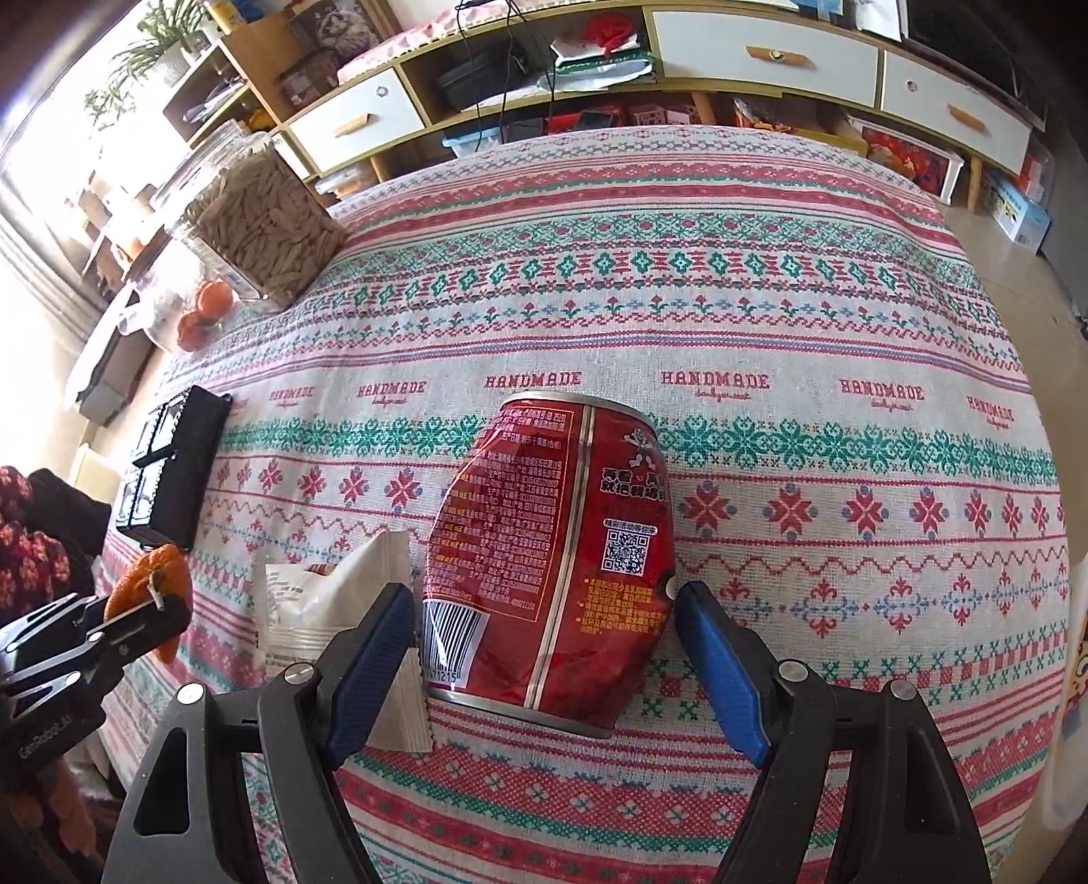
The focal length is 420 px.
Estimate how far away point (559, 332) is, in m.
0.169
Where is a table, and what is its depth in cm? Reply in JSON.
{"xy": [781, 286], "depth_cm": 14.7}
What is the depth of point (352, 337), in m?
0.204
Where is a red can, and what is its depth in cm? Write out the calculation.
Position in the image: (551, 564)
Edges: (432, 527), (674, 588)
Apparent size = √((674 − 432)² + (588 − 527)²) = 250 px
Physical size ≈ 6.5 cm
Depth = focal length × physical size / apparent size = 420 × 6.5 / 250 = 10.9 cm
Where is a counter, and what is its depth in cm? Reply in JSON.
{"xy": [816, 306], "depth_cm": 13.9}
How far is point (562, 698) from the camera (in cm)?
7.8
